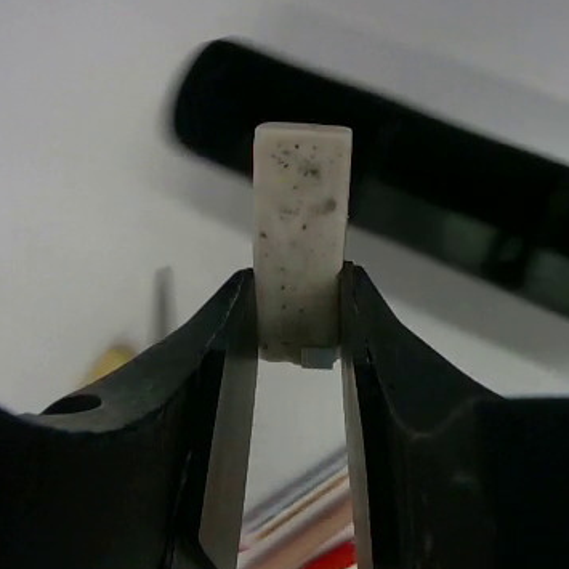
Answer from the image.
Q: Quick check: width of the white speckled eraser block? Use centimetres. No need to be exact. Tell me briefly.
A: 2 centimeters wide.
Q: length the white speckled eraser block please
Use centimetres. No need to be exact. Tell me briefly.
A: I'd guess 5 centimeters.
